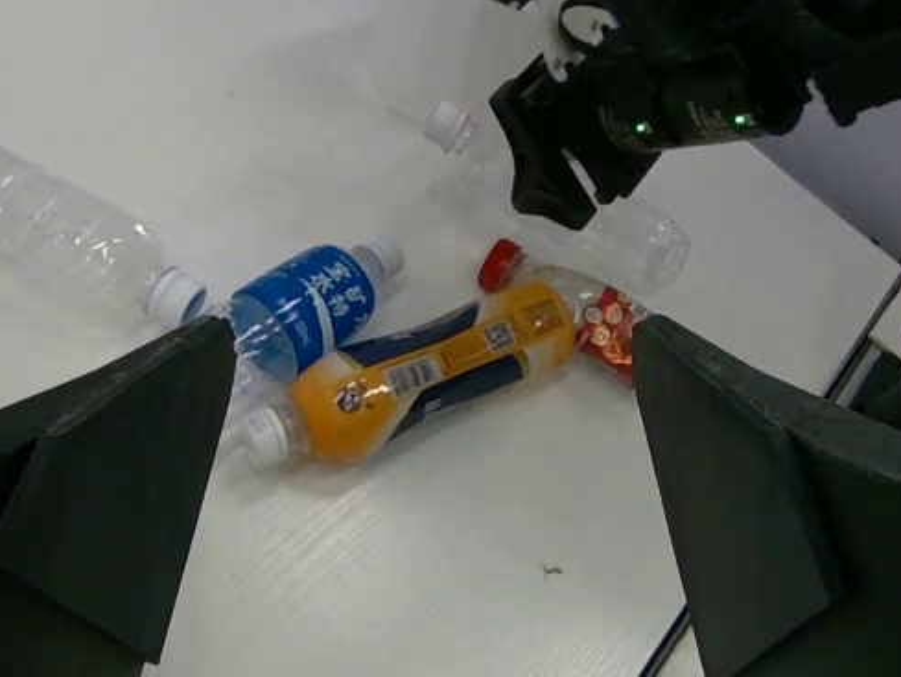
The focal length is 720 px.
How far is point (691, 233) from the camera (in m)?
0.660
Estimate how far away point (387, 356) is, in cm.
41.6
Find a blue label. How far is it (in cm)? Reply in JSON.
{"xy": [321, 297], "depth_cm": 42.5}
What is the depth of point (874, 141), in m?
0.745
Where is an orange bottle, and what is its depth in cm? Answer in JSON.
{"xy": [374, 390], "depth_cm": 40.1}
